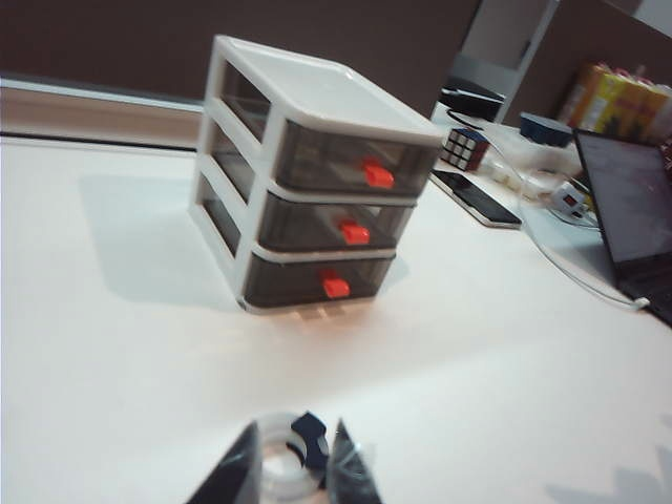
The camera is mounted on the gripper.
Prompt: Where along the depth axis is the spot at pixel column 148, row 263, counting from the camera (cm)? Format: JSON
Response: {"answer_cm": 38}

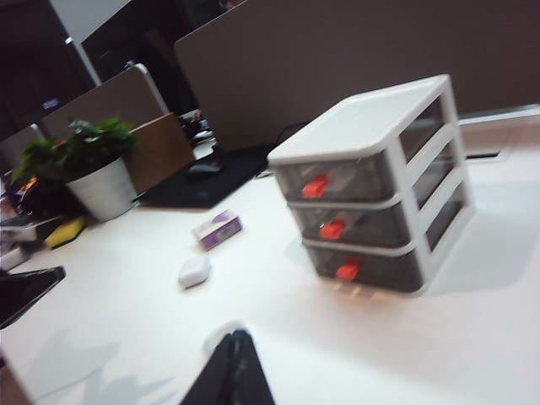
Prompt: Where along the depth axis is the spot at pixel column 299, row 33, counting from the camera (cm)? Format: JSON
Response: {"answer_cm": 76}

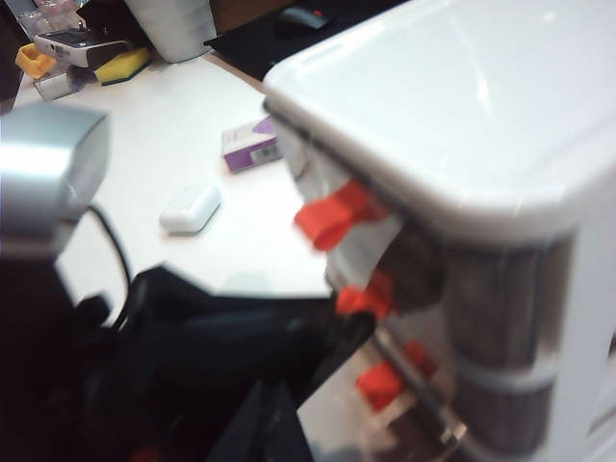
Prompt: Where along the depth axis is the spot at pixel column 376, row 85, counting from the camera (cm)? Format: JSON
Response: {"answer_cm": 14}

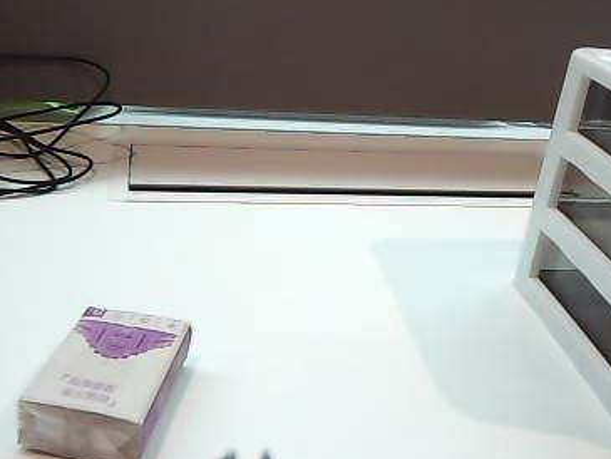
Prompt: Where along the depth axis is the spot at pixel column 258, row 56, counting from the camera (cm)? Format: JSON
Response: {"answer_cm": 66}

